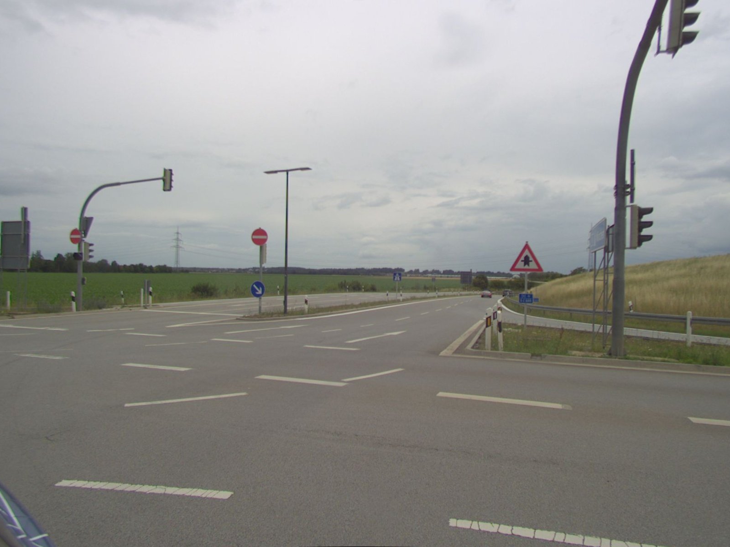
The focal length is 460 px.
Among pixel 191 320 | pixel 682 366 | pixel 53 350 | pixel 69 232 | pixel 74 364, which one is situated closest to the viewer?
pixel 74 364

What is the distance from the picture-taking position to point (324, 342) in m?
12.5

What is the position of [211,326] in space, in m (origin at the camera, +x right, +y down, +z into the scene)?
(-5.73, 1.91, 16.88)

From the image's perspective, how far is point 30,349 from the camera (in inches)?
400

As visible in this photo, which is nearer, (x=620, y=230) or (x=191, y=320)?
(x=620, y=230)

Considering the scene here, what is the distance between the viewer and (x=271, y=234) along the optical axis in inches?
800

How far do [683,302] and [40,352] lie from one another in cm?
3224

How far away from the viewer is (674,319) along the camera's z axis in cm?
2133

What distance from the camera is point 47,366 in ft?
26.2

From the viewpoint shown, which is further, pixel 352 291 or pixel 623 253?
pixel 352 291

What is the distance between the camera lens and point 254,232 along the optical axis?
20.3 m

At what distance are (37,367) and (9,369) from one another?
372 mm

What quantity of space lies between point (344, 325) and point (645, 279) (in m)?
40.9

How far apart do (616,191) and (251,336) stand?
10457 mm

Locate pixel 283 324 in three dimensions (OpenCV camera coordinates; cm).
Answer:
(-345, 208, 1910)

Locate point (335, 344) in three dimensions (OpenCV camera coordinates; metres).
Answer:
(-0.79, 1.85, 12.11)

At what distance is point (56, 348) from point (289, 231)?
1110 cm

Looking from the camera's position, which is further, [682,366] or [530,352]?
[530,352]

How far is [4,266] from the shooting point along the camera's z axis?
74.8 ft

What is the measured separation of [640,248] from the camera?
1025 centimetres

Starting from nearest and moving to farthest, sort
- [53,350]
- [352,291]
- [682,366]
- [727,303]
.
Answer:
1. [682,366]
2. [53,350]
3. [727,303]
4. [352,291]

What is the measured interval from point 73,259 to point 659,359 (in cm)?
2413

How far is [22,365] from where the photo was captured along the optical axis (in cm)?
810
